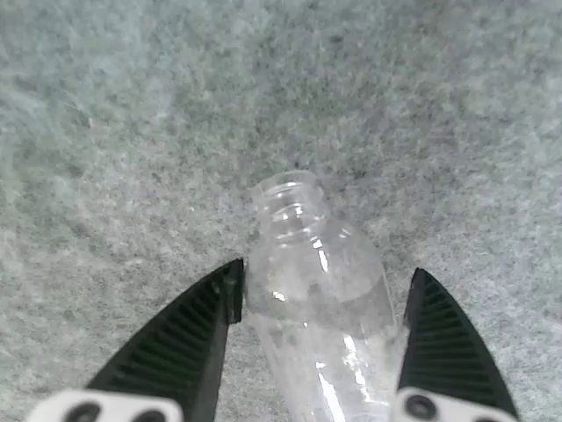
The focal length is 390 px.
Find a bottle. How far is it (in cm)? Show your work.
Pixel: (322, 316)
Endpoints: (249, 317), (385, 284)
Size in pixels = sqrt((385 - 249)^2 + (317 - 284)^2) = 140 px
Actual size ≈ 4.9 cm
Distance = focal length * actual size / size in pixels = 390 * 4.9 / 140 = 13.7 cm
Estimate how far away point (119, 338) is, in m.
0.155
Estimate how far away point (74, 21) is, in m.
0.109
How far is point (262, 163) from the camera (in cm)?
12.5
